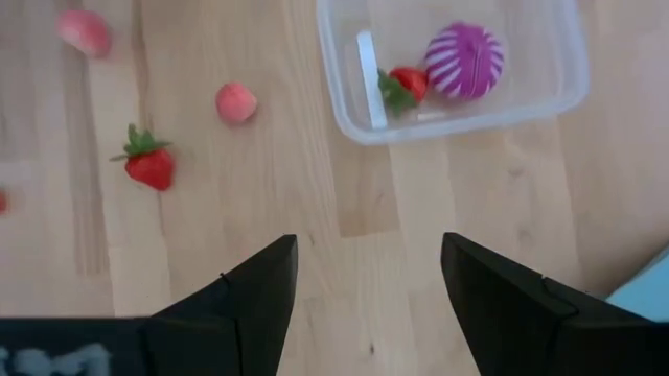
Suppose a toy car drives from the pink-and-white striped fruit at (x=465, y=52) straight to the photo's left side. Does it have to cross the middle of the photo?
=> Yes
Are both of these false from the camera's view: 'the small pink fruit at (x=235, y=98) is left of the gripper' and 'the gripper is right of the small pink fruit at (x=235, y=98)'?
=> No
Moving leftward in the image from the small red strawberry at (x=150, y=165), is the gripper heading away from or toward the pink-and-white striped fruit at (x=465, y=52)?
=> Away from
